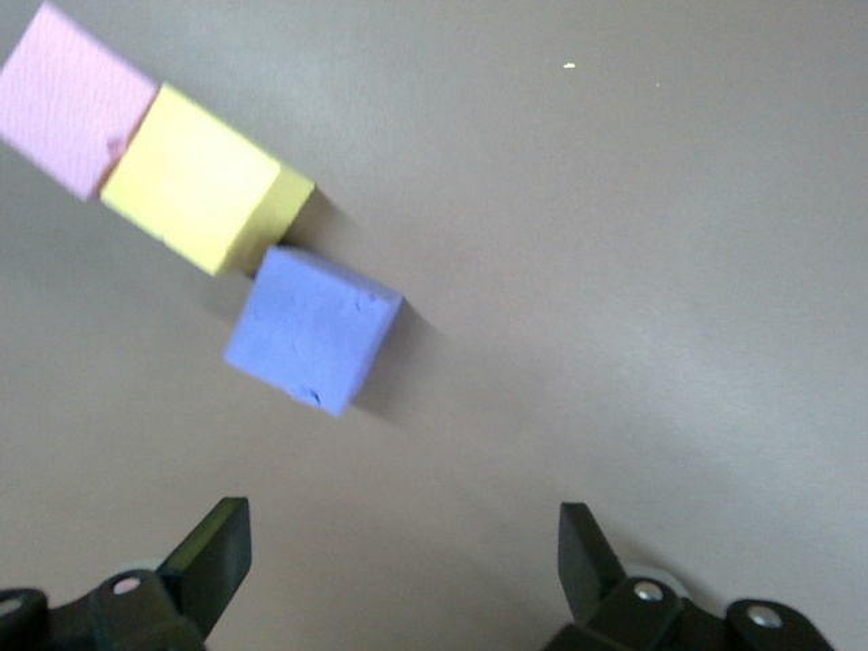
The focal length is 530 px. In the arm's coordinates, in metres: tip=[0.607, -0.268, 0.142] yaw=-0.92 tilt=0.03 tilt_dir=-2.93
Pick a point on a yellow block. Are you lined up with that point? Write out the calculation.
Yellow block: at (197, 176)
Going straight down, the gripper lands at: (423, 409)
Offset right in the picture ~ -0.097 m
Offset up in the picture ~ 0.125 m
Picture right, in the arm's axes = (cos(yaw), sin(yaw)) = (cos(-0.92), sin(-0.92)) = (0.606, -0.796)
Picture up, in the arm's axes = (-sin(yaw), cos(yaw)) = (0.796, 0.606)
Move = offset right * picture right + offset up * picture up = -0.097 * (0.606, -0.796) + 0.125 * (0.796, 0.606) = (0.041, 0.153) m
Target = tip + move = (0.607, -0.268) + (0.041, 0.153) = (0.648, -0.115) m
Distance to move = sqrt(0.041**2 + 0.153**2) = 0.158 m
Lined up (within 0.02 m)? 0.158 >= 0.02, so no
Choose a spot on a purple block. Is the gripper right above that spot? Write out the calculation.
Purple block: at (312, 328)
Going straight down, the gripper lands at: (423, 409)
Offset right in the picture ~ -0.049 m
Offset up in the picture ~ 0.055 m
Picture right, in the arm's axes = (cos(yaw), sin(yaw)) = (cos(-0.92), sin(-0.92)) = (0.606, -0.796)
Picture up, in the arm's axes = (-sin(yaw), cos(yaw)) = (0.796, 0.606)
Move = offset right * picture right + offset up * picture up = -0.049 * (0.606, -0.796) + 0.055 * (0.796, 0.606) = (0.014, 0.072) m
Target = tip + move = (0.607, -0.268) + (0.014, 0.072) = (0.621, -0.196) m
Distance to move = sqrt(0.014**2 + 0.072**2) = 0.073 m
Lined up (within 0.02 m)? 0.073 >= 0.02, so no
